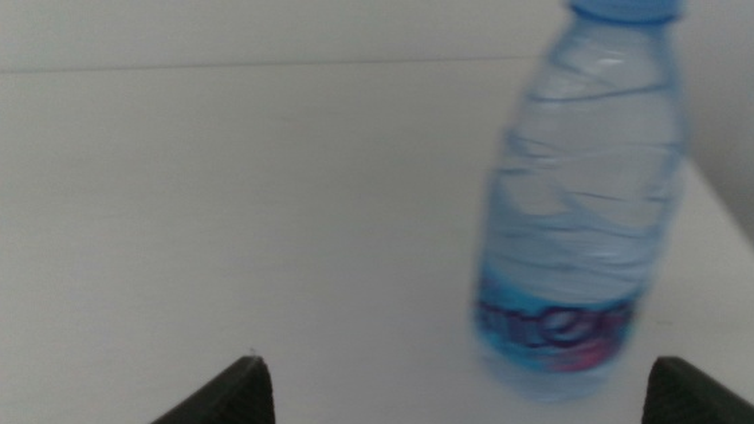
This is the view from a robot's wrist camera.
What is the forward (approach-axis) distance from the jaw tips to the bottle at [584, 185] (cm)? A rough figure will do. 7
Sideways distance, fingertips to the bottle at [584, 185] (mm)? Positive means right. +40
